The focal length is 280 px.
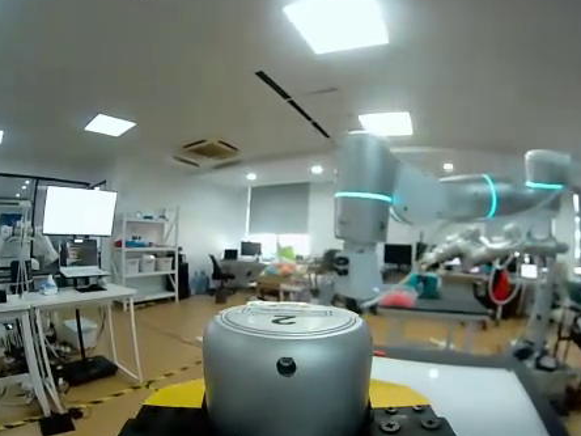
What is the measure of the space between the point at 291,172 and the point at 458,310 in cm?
422.3

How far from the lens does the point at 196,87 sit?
8.120 feet

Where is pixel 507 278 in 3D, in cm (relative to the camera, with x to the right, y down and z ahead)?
(324.5, 74.8, 314.9)

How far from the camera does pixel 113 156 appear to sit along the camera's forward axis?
4082 millimetres

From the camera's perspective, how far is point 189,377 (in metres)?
1.85

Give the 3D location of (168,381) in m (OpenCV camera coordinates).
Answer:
(-0.973, 1.239, 1.734)

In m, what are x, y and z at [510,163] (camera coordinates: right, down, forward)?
(3.439, -1.041, 3.311)

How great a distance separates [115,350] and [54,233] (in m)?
1.38

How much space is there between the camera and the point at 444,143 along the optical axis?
11.380ft

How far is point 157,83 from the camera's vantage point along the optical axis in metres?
2.29

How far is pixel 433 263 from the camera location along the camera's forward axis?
169.6 centimetres

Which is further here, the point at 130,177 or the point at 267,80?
the point at 130,177

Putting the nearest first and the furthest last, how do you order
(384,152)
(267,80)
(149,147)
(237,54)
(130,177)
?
(384,152) < (237,54) < (267,80) < (149,147) < (130,177)

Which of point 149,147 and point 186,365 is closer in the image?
point 186,365

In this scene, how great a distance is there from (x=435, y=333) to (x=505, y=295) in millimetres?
1391

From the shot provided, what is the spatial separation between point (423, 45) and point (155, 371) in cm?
343.3

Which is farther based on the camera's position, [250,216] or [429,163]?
[250,216]

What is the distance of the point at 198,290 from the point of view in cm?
547.1

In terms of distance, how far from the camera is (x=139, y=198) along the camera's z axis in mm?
4533

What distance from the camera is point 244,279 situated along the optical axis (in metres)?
5.76

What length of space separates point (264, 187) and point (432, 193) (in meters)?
5.72

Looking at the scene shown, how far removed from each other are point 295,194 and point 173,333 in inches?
147.51

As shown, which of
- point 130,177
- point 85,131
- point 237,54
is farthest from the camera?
point 130,177
